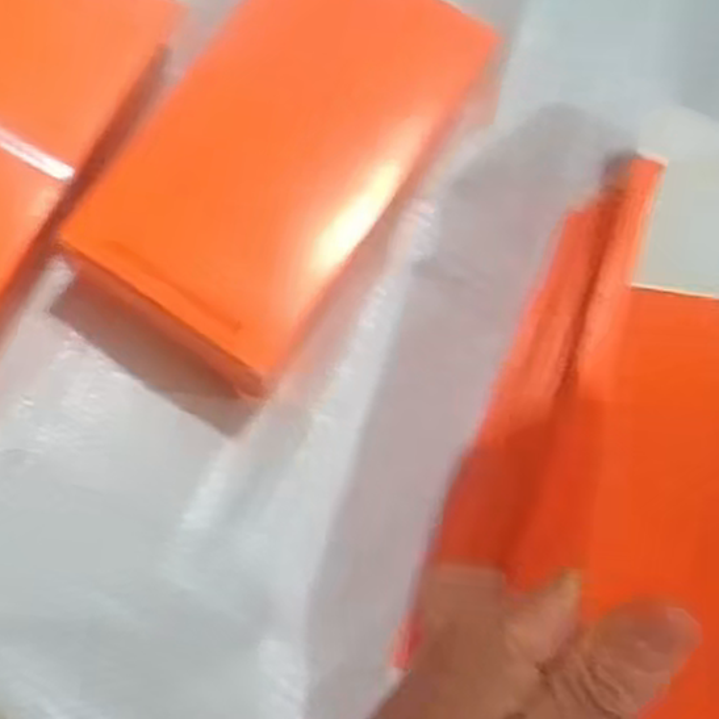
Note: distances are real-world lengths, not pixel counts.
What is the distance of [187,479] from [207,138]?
13.2 centimetres

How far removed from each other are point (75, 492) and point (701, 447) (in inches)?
9.35

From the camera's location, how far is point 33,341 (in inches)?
16.02

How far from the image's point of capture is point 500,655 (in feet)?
0.87

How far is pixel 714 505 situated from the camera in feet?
0.84

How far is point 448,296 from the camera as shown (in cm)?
43.5

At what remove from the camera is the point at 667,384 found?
267 mm

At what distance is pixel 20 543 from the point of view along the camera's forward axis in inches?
15.45

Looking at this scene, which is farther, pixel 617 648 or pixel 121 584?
pixel 121 584

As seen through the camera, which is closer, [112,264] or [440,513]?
[112,264]

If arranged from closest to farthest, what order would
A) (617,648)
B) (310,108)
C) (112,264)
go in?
(617,648), (112,264), (310,108)

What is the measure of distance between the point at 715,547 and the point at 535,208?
0.722 feet

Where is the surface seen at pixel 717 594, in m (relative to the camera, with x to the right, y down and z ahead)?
(0.079, 0.051, 0.254)

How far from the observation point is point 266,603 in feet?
1.29

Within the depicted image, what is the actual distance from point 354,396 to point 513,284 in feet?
0.27

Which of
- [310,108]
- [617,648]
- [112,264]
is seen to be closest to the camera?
[617,648]

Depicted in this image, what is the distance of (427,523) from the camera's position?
1.383 ft

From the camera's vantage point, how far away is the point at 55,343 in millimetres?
409

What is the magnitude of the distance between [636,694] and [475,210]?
22.8cm

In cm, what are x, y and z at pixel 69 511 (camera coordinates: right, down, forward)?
(-11.3, 5.9, 39.7)

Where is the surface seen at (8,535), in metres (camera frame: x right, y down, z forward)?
(-0.135, 0.068, 0.392)

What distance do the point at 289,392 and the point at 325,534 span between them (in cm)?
5.5
